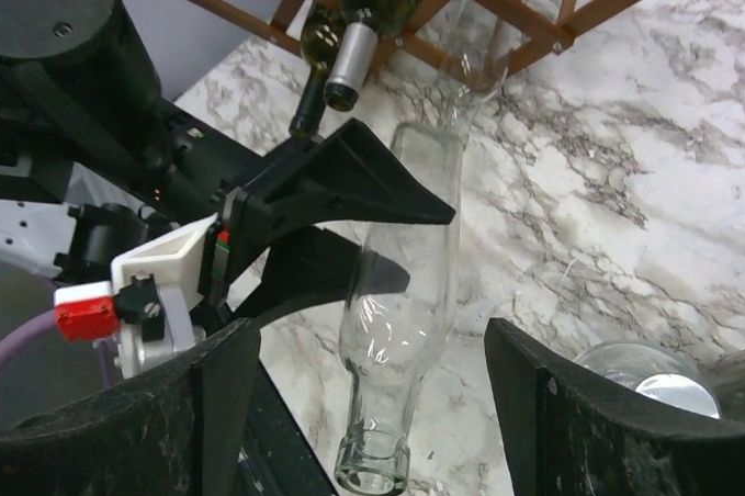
Question: Is the wine bottle seen at (325,26) left or right of the gripper, and by how much, in mm?
Answer: Left 61mm.

Question: Would the hand remain short of the wooden wine rack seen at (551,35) following a 260mm forward move along its axis? (Y/N)
Answer: Y.

Question: Would the gripper still be short of the wine bottle seen at (325,26) after advancing 300mm in the direction it points? (Y/N)
Answer: Y.

Question: Need to know: does aligning with the wooden wine rack require a leftward move of the jaws? (Y/N)
Answer: N.

